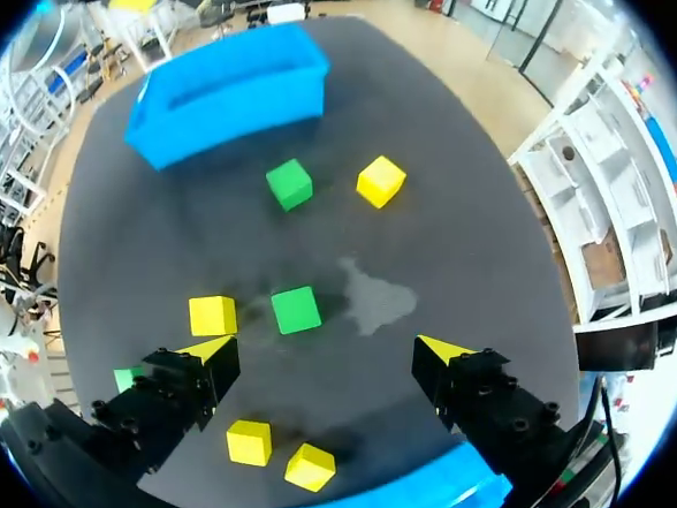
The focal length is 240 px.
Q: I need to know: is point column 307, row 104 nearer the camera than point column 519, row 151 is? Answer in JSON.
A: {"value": true}
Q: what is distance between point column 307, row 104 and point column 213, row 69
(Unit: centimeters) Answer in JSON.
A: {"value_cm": 19.0}
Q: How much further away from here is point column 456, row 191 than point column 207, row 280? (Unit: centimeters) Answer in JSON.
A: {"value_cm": 3.1}
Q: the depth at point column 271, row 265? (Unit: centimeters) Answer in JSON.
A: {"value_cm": 20.3}
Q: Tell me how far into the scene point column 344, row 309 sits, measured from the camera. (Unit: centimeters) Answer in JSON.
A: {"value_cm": 19.5}
